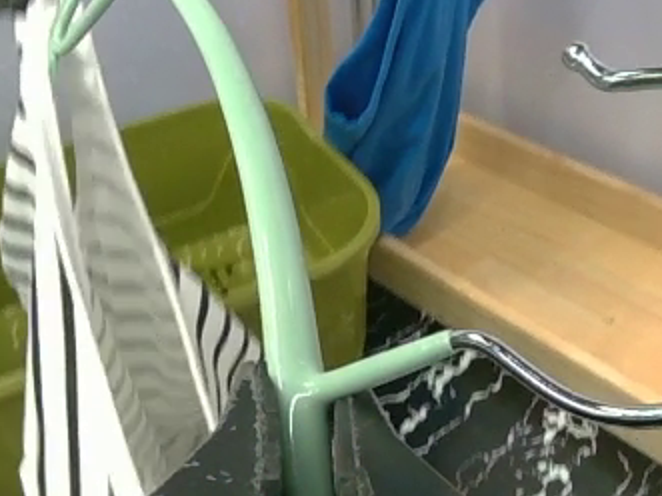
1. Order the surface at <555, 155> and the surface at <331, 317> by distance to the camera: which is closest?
the surface at <331, 317>
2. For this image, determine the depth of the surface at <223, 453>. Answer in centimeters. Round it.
10 cm
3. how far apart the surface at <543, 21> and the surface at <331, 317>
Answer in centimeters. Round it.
42 cm
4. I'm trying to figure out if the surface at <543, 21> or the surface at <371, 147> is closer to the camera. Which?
the surface at <371, 147>
